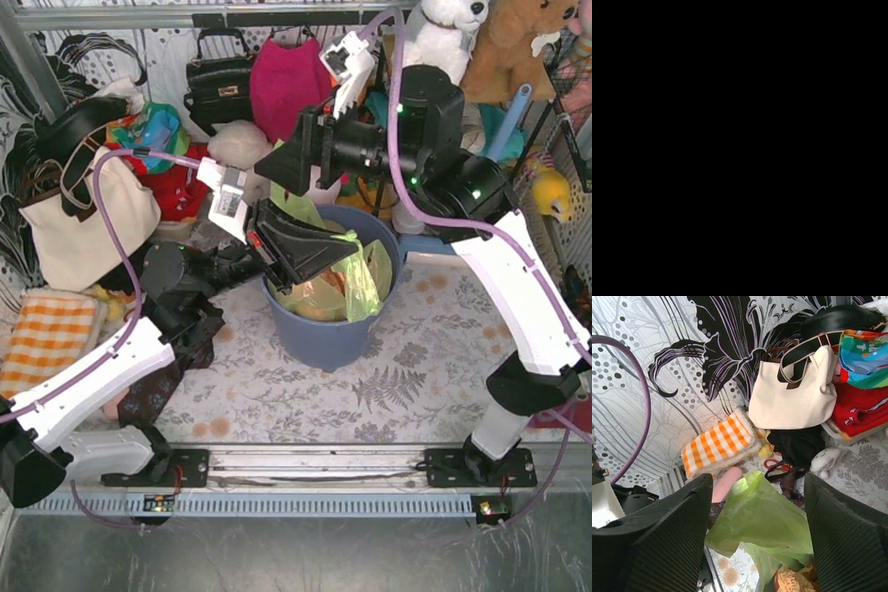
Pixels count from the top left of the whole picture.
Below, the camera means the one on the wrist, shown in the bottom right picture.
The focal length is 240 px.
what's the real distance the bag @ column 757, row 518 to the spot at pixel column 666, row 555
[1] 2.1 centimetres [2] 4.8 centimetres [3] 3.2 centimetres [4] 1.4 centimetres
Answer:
[2]
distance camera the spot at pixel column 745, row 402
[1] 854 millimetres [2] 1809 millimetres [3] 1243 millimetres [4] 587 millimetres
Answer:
[1]
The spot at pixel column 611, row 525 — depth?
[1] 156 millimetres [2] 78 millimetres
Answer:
[2]
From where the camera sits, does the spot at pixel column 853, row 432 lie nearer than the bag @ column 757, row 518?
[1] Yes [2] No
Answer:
[2]
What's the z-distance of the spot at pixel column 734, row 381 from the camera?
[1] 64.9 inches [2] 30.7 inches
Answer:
[2]
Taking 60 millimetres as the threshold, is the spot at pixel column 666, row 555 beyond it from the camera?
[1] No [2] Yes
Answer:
[2]
